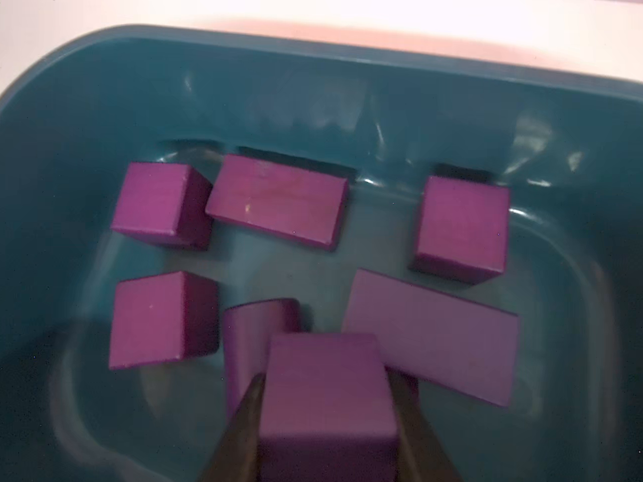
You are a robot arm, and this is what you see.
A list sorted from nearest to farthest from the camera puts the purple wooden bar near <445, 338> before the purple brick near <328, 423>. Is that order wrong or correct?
Wrong.
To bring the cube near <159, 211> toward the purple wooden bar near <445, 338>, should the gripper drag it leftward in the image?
No.
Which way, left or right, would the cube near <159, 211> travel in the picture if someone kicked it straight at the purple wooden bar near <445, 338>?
Right.
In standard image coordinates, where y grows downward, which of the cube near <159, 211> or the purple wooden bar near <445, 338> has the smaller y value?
The cube.
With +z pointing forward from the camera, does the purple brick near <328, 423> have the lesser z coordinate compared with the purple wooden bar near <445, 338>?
Yes.
